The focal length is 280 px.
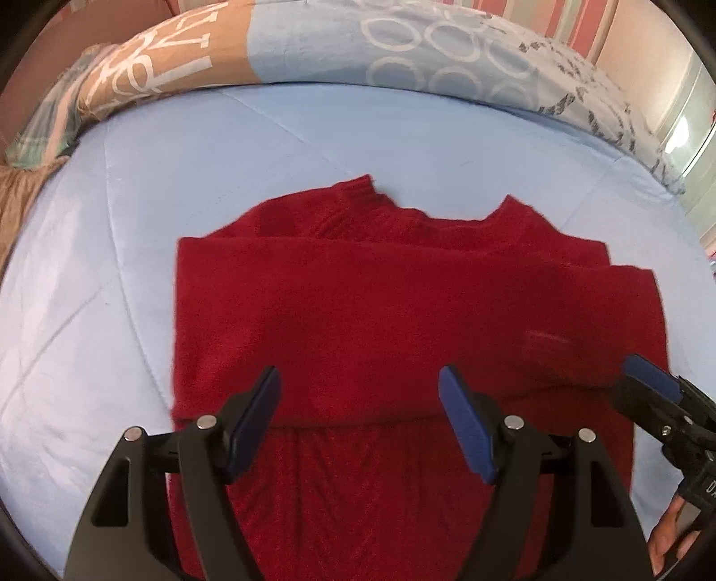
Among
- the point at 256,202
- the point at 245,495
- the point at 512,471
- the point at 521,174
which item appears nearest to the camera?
the point at 512,471

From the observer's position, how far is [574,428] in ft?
0.502

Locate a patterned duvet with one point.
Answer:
(403, 45)

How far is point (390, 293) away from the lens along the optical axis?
187mm

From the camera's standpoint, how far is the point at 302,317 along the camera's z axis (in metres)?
0.177

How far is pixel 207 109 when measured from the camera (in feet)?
1.064

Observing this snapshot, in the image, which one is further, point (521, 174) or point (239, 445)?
point (521, 174)

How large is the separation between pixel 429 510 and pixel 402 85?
515 millimetres

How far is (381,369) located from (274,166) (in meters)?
0.226

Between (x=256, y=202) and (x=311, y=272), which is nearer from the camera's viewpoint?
(x=311, y=272)

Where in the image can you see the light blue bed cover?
(179, 148)

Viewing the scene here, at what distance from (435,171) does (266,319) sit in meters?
0.220

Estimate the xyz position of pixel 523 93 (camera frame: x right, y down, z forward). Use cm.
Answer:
(27.8, -33.6, 30.9)

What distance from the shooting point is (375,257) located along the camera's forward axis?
7.83 inches

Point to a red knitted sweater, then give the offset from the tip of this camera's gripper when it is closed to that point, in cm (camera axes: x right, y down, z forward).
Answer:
(394, 313), offset (2.4, -2.1, 5.1)

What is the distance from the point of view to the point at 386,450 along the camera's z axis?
0.150 metres

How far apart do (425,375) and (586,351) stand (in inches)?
6.03

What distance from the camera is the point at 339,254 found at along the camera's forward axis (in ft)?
0.649

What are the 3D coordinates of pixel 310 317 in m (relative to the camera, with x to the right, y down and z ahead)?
(-0.031, 0.016, 0.177)

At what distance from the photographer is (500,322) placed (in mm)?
182
